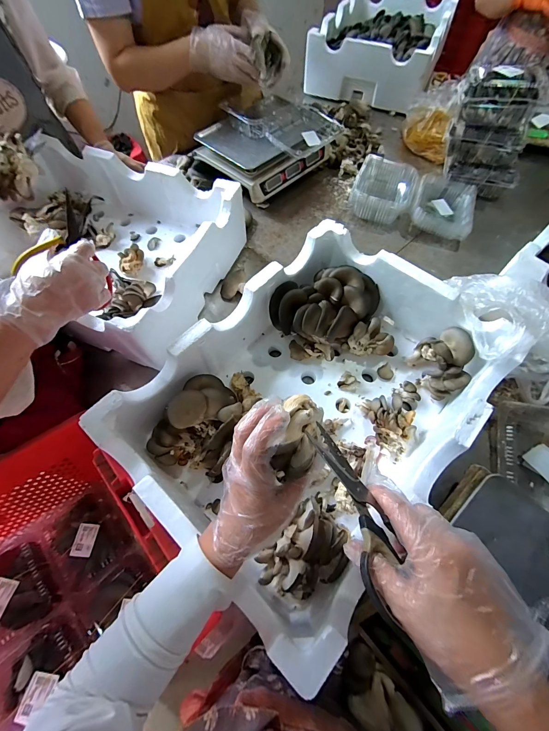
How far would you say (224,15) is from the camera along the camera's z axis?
87.1 centimetres

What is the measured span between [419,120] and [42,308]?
121.7cm

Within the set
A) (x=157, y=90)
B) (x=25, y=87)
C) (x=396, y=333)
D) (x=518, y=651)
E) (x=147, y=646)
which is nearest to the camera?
(x=518, y=651)

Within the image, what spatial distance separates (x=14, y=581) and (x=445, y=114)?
66.08 inches

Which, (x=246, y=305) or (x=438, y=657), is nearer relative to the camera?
(x=438, y=657)

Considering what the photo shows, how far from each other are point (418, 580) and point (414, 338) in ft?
1.662

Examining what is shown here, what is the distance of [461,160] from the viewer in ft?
2.936

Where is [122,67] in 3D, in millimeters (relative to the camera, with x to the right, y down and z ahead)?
(-421, -822, 836)

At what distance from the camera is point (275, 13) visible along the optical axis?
165.3 centimetres

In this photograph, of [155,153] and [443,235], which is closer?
[443,235]

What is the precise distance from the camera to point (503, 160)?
2.763ft

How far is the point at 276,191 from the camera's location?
89.6 centimetres

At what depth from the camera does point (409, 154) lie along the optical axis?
105.7 centimetres

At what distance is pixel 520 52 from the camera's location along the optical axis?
1.124 meters

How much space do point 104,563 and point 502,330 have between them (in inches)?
35.07

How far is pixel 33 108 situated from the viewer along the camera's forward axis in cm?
77.6

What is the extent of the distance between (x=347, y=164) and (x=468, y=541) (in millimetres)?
1123

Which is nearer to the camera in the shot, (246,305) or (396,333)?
(246,305)

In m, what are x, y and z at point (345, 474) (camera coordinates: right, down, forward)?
(0.070, 0.107, 0.297)

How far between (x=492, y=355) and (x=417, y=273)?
0.188 metres

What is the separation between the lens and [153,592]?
1.026ft

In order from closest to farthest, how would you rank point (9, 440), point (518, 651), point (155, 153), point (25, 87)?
point (518, 651), point (9, 440), point (25, 87), point (155, 153)

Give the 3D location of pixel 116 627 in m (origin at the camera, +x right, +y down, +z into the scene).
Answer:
(-0.157, 0.262, 0.302)
